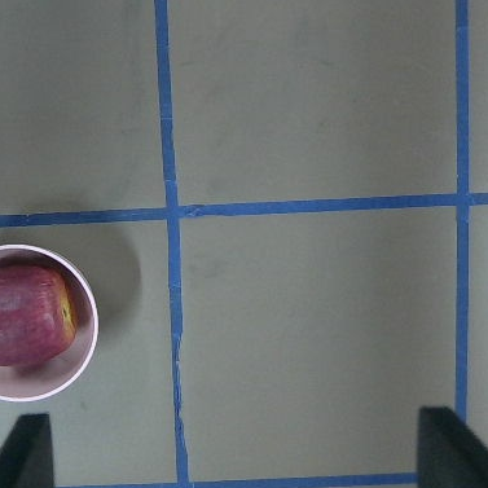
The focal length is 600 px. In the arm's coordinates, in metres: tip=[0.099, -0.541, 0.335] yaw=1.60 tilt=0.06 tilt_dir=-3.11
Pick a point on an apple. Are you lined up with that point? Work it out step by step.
Apple: at (18, 303)
Going straight down, the gripper lands at: (205, 261)
Gap right in the picture ≈ -0.136 m
Gap up in the picture ≈ -0.019 m
Picture right, in the arm's axes = (cos(yaw), sin(yaw)) = (cos(1.60), sin(1.60)) = (-0.029, 1.000)
Picture up, in the arm's axes = (-sin(yaw), cos(yaw)) = (-1.000, -0.029)
Move = gap right * picture right + gap up * picture up = -0.136 * (-0.029, 1.000) + (-0.019) * (-1.000, -0.029) = (0.023, -0.135) m
New position = tip + move = (0.099, -0.541) + (0.023, -0.135) = (0.122, -0.676) m
Distance to move = sqrt(0.023^2 + (-0.135)^2) = 0.137 m
Lined up (within 0.02 m)? 0.137 >= 0.02, so no
